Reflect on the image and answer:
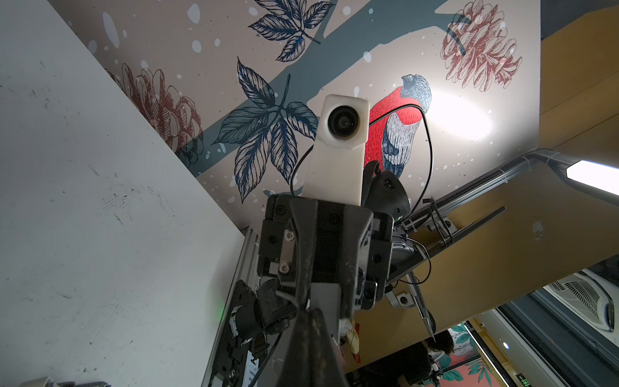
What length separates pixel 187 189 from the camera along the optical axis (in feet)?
1.835

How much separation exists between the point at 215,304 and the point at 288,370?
0.474 m

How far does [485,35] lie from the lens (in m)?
0.534

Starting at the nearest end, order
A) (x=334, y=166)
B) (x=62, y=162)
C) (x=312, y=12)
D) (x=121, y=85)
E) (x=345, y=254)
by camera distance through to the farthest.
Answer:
(x=345, y=254) < (x=334, y=166) < (x=62, y=162) < (x=312, y=12) < (x=121, y=85)

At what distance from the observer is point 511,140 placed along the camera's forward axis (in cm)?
66.1

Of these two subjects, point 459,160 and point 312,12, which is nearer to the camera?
point 312,12

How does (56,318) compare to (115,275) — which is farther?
(115,275)

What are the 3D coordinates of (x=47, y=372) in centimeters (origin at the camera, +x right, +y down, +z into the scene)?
(-26.5, 17.0, 22.6)

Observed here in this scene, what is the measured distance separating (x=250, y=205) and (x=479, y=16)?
2.463 feet

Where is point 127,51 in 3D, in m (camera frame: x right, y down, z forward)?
(-0.444, -0.323, 0.533)

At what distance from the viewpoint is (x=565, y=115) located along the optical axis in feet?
2.148

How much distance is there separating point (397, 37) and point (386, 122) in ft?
0.612

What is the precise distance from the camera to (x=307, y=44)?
53.1 centimetres

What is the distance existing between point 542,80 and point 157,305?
1.031m

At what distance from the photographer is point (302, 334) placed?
0.077 metres

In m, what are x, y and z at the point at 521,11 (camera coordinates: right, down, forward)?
(0.493, -0.395, 0.515)

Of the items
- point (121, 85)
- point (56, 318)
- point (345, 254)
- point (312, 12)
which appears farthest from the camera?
point (121, 85)

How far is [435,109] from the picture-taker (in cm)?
60.9

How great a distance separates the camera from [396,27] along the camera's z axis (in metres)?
0.520

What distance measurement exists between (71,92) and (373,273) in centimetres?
57.2

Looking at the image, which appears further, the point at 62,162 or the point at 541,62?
the point at 541,62

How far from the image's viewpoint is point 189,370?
354mm

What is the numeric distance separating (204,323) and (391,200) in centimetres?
40.0
